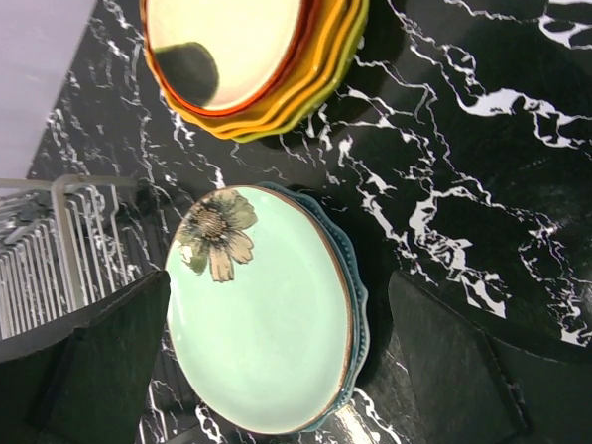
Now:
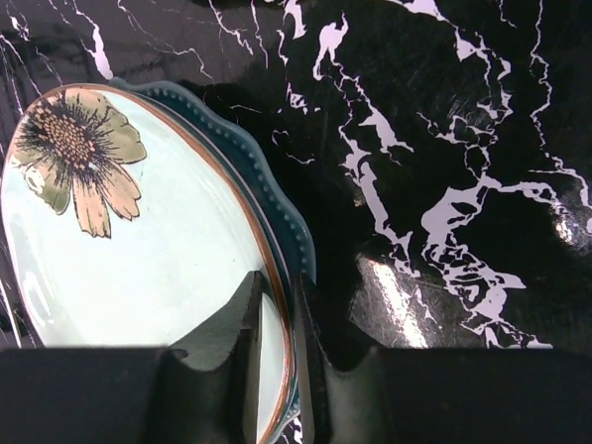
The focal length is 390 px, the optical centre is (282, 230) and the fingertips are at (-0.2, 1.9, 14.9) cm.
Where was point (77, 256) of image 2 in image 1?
[210, 300]
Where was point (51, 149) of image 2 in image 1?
[199, 232]
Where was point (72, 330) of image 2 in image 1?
[201, 358]
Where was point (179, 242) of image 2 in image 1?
[276, 267]
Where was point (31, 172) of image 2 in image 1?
[184, 249]
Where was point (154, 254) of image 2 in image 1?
[261, 280]
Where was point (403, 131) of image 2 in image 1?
[388, 180]
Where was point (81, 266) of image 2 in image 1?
[211, 306]
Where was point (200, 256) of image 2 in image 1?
[290, 271]
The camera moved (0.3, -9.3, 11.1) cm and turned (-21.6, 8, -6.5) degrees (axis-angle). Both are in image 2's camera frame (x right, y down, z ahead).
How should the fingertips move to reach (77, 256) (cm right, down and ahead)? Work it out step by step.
In image 1: (210, 300)
Lens distortion: small
Without the rotation = (210, 300) rotated by (21.6, -8, 6.5) degrees = (151, 139)
Disparity in y = 139 − 256 = -117 px
Pixels from centre = 139 − 230 = -91 px
Depth = (focal length × move down − pixels from centre × move ahead) / disparity = (390 × (-9.3) − (-91) × 11.1) / (-117) = (-3627 − (-1010.1)) / (-117) = -2616.9 / (-117) = 22.4 cm
Right of the camera = (x − centre x) × depth / focal length = (77 − 282) × 22.4 / 390 = -11.8 cm
Down from the camera = (y − centre y) × depth / focal length = (256 − 230) × 22.4 / 390 = 1.5 cm
From the fingertips = (right, down, depth) − fingertips = (-11.8, 1.5, 22.4) − (-0.2, 1.9, 14.9) = (-11.6, -0.4, 7.5) cm
Between the fingers? no
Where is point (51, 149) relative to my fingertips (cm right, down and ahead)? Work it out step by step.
In image 1: (199, 232)
Lens distortion: small
Without the rotation = (199, 232) rotated by (21.6, -8, 6.5) degrees = (140, 60)
Disparity in x = 140 − 51 = 89 px
Pixels from centre = 140 − 282 = -142 px
Depth = (focal length × move right − pixels from centre × move ahead) / disparity = (390 × 0.3 − (-142) × 11.1) / 89 = (117 − (-1576.2)) / 89 = 1693.2 / 89 = 19.0 cm
Right of the camera ≈ -11.4 cm
Down from the camera ≈ -4.0 cm
From the fingertips = (right, down, depth) − fingertips = (-11.4, -4.0, 19.0) − (-0.2, 1.9, 14.9) = (-11.2, -5.9, 4.1) cm
Between the fingers? no
